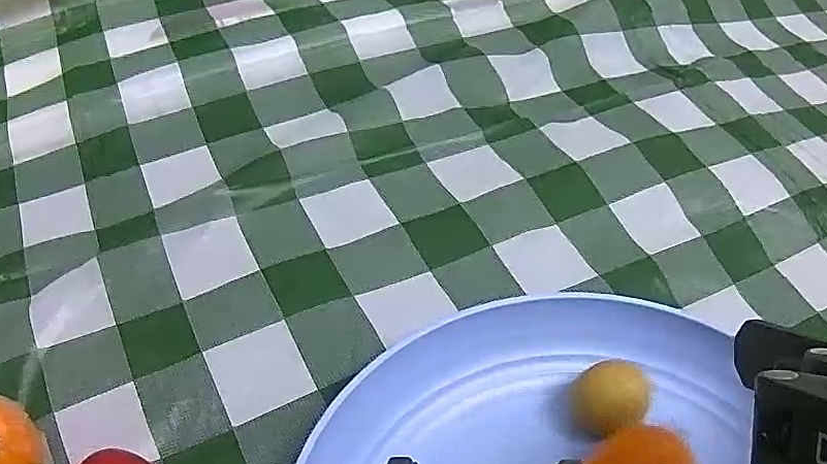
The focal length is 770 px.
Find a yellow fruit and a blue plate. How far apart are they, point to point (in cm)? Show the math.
Yellow fruit: at (611, 395), depth ≈ 25.2 cm
Blue plate: at (346, 429), depth ≈ 23.3 cm
Difference in the image plane ≈ 8.6 cm
Depth difference = 25.2 - 23.3 = 1.9 cm
Straight-line distance = √(difference in the image plane² + depth difference²) = √(8.6² + 1.9²) = 8.8 cm
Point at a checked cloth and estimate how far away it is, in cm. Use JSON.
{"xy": [408, 17], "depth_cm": 40.3}
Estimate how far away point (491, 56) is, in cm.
39.5
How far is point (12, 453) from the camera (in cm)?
20.5
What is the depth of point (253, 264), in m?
0.292
